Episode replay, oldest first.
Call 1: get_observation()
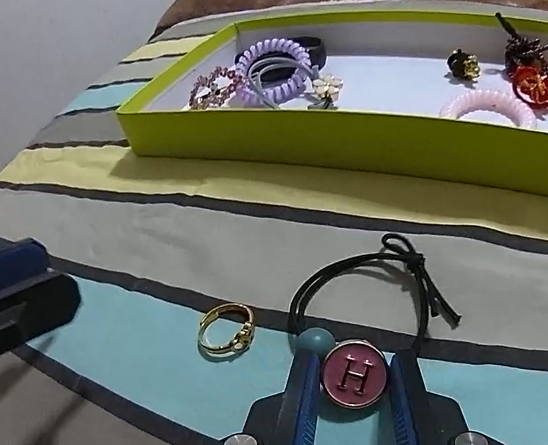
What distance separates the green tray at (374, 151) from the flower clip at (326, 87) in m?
0.07 meters.
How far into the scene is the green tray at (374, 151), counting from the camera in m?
0.18 meters.
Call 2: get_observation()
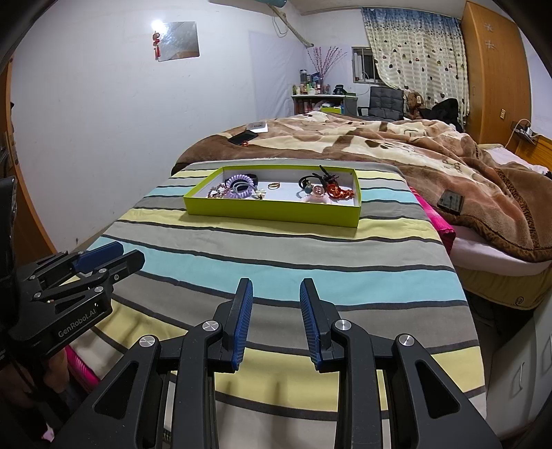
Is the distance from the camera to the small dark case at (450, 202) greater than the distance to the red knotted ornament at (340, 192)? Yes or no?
Yes.
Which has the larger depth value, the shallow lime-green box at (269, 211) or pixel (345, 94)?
Pixel (345, 94).
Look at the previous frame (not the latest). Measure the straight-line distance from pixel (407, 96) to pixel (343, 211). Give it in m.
0.10 meters.
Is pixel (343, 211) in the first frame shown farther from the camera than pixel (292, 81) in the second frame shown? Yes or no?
No.
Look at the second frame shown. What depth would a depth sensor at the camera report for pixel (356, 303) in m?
0.18 meters.
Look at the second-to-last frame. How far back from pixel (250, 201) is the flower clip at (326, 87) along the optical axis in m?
0.03 meters.
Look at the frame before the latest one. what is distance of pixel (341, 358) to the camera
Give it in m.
0.12 meters.
